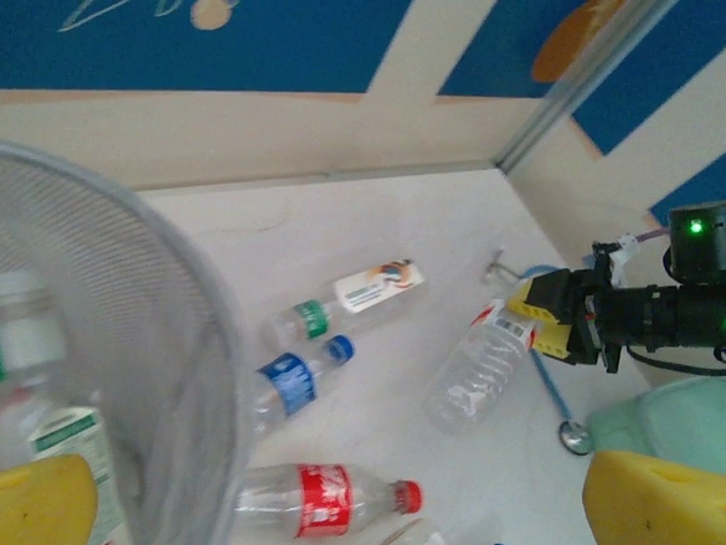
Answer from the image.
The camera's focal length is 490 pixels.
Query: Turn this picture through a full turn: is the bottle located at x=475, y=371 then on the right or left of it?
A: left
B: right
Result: B: right
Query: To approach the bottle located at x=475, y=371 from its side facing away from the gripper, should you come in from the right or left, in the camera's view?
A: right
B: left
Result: A: right
